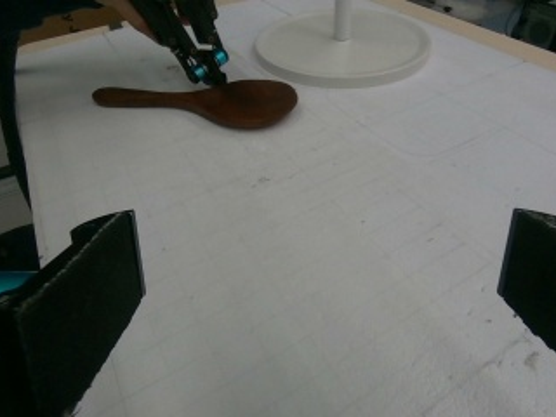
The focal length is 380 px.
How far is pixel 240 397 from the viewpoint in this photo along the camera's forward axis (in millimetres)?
181

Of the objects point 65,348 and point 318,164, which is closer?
point 65,348

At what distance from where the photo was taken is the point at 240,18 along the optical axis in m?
0.552

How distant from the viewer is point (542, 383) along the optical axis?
0.178m

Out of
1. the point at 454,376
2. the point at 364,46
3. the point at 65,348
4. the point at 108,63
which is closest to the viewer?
the point at 65,348

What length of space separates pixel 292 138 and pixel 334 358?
0.196 meters

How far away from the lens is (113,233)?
0.080 metres

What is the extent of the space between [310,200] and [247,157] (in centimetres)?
7.3

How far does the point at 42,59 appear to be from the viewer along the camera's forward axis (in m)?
0.483

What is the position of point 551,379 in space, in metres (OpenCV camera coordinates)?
(0.131, 0.082, 0.179)

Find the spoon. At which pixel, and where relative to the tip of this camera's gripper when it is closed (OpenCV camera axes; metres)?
(216, 99), offset (-0.069, -0.112, 0.256)

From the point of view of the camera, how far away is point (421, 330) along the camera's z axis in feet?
0.655

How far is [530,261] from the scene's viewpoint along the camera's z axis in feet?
0.260

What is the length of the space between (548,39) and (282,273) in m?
1.608

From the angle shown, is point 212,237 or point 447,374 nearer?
point 447,374

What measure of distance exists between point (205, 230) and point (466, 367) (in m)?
0.173

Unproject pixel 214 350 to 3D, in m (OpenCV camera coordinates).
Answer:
(-0.033, 0.074, 0.198)

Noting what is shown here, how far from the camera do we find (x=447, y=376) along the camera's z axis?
18.2cm
